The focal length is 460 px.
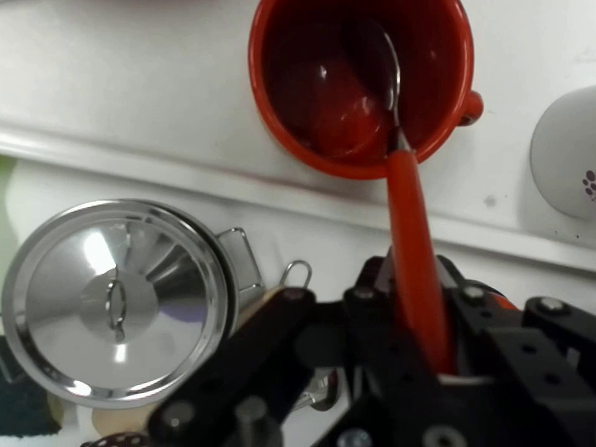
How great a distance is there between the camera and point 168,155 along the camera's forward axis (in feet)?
0.80

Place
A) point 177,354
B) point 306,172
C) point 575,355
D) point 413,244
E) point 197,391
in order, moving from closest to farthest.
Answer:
point 197,391, point 575,355, point 413,244, point 177,354, point 306,172

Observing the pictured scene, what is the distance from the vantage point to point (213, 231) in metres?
0.25

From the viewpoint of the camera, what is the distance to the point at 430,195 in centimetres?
26.3

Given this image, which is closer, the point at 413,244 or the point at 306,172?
the point at 413,244

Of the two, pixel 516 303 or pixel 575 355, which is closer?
pixel 575 355

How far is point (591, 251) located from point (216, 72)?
23.9cm

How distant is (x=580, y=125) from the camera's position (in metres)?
0.22

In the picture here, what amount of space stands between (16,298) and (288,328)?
0.548 ft

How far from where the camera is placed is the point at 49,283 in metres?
0.22

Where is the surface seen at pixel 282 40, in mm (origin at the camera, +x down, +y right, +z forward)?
(-92, -8, 230)

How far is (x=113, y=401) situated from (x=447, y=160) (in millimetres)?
218

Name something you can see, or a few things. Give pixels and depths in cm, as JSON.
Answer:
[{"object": "lidded steel pot", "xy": [120, 304], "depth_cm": 22.4}, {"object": "spoon", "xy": [408, 205], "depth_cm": 14.9}]

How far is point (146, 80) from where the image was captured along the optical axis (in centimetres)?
23.9

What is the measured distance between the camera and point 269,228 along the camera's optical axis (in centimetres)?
25.2

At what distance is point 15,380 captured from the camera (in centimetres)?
23.4

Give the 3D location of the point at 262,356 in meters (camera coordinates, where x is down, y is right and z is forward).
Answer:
(0.029, -0.008, 0.101)

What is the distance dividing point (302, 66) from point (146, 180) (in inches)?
3.87
